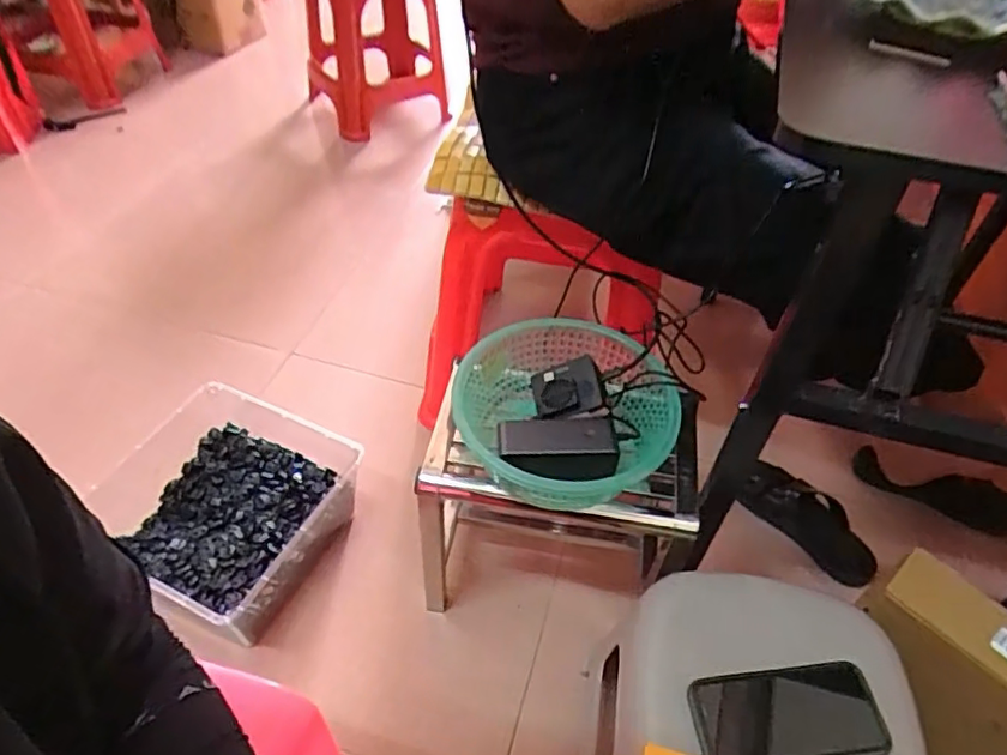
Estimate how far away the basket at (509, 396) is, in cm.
76.6
